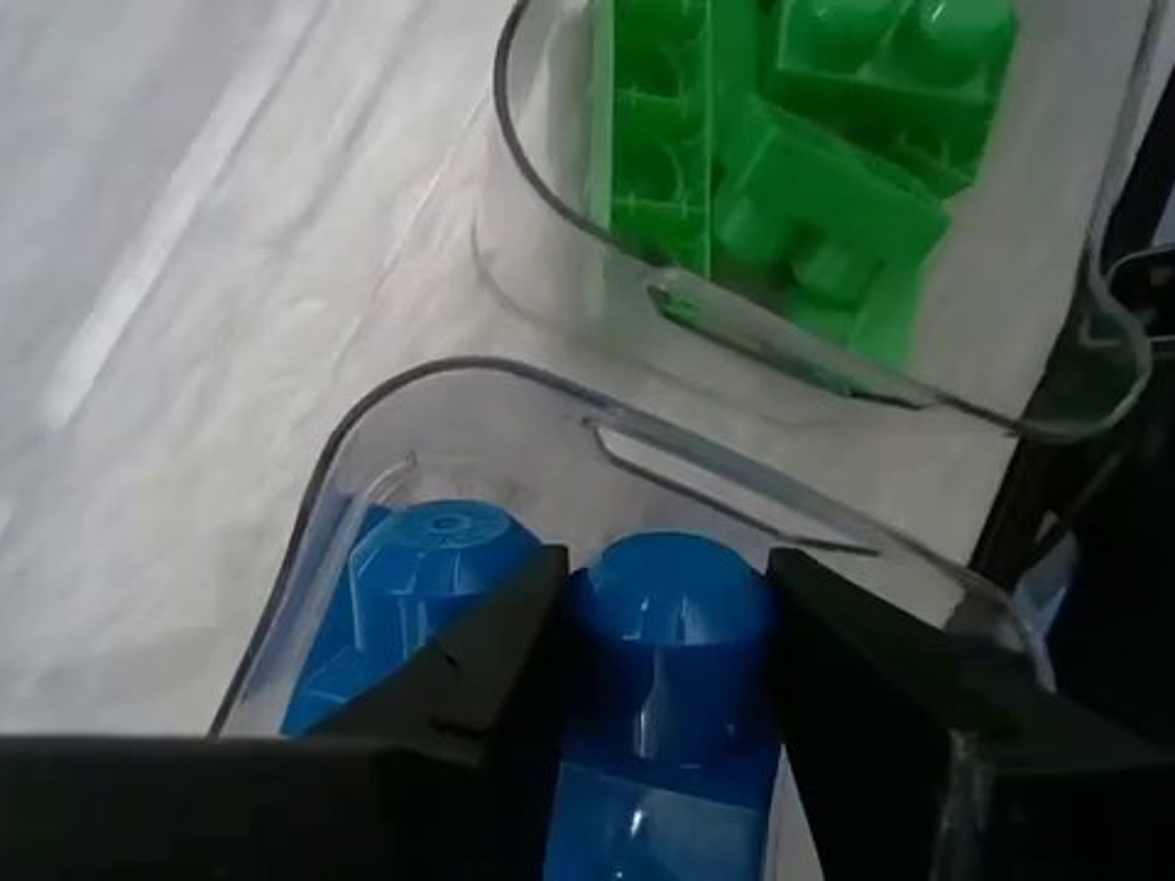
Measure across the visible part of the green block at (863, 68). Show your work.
Actual size ≈ 7.1 cm
Edges: (767, 68), (1007, 68)
Size in pixels = 1007 − 767 = 240 px
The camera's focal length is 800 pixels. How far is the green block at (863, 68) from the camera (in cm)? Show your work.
Depth = focal length × actual size ÷ size in pixels = 800 × 7.1 ÷ 240 = 23.7 cm
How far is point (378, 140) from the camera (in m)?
0.256
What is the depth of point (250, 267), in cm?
24.4
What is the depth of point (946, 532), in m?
0.307
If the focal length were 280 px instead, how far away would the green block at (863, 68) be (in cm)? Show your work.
Depth = focal length × actual size ÷ size in pixels = 280 × 7.1 ÷ 240 = 8.3 cm
